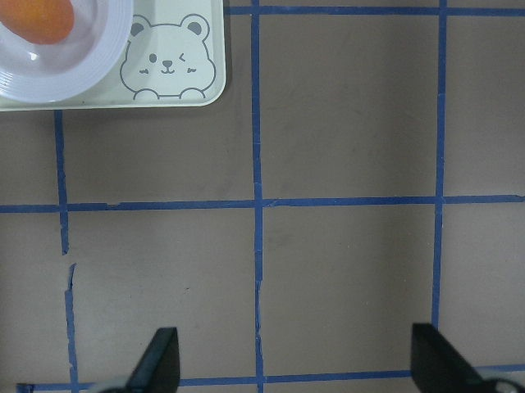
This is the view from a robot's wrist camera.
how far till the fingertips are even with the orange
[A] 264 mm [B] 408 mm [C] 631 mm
A
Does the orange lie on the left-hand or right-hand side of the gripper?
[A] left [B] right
A
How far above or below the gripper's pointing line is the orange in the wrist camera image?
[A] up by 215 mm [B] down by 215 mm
A
